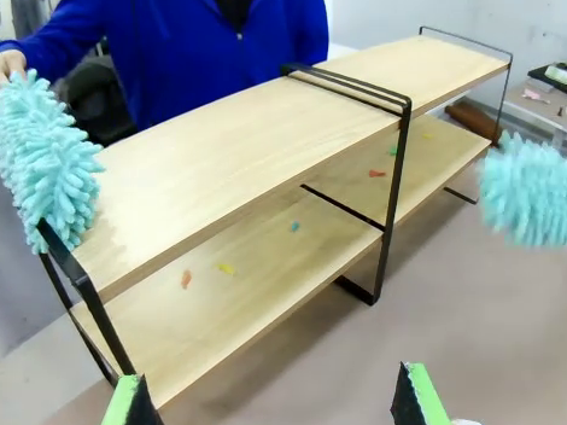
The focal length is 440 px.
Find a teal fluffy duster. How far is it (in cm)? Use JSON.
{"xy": [550, 198], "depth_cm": 37.4}
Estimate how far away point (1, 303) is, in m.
1.804
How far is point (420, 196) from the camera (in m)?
0.671
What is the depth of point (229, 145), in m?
0.447
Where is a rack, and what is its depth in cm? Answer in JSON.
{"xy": [209, 192], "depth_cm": 38.7}
